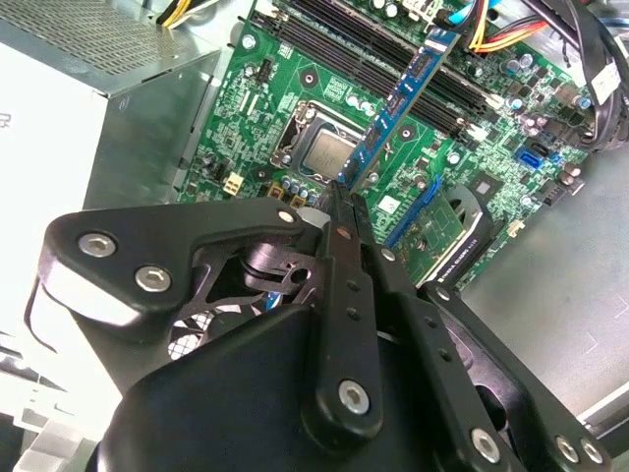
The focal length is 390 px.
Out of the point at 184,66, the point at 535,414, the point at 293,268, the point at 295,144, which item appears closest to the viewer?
the point at 535,414

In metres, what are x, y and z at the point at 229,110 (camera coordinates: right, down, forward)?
(-0.057, -0.083, 0.263)

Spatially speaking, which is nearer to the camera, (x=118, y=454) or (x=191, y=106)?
(x=118, y=454)

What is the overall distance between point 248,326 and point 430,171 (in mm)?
231

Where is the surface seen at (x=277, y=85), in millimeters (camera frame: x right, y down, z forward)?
(-23, -97, 254)

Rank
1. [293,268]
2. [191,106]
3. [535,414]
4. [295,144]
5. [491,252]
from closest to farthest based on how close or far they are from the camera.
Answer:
[535,414] → [293,268] → [191,106] → [295,144] → [491,252]

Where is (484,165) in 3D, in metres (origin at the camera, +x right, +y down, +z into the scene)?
(0.121, -0.048, 0.275)

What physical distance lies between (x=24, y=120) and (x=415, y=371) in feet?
0.47

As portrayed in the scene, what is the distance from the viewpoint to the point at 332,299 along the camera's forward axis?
0.09 m

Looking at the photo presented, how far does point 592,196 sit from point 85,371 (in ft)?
0.97

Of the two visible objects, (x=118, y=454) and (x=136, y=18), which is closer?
(x=118, y=454)

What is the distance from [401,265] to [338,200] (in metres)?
0.04

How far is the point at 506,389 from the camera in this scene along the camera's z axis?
3.85 inches

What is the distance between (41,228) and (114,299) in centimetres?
10.8

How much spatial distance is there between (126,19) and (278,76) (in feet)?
0.30

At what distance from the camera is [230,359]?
6.9 centimetres

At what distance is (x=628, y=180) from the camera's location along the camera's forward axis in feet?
0.77

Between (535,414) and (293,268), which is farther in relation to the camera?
(293,268)

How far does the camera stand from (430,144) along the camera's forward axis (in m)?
0.27

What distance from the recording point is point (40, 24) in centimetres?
14.3

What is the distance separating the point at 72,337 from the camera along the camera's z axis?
0.07 m

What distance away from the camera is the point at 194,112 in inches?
10.34

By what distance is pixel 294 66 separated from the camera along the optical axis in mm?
248
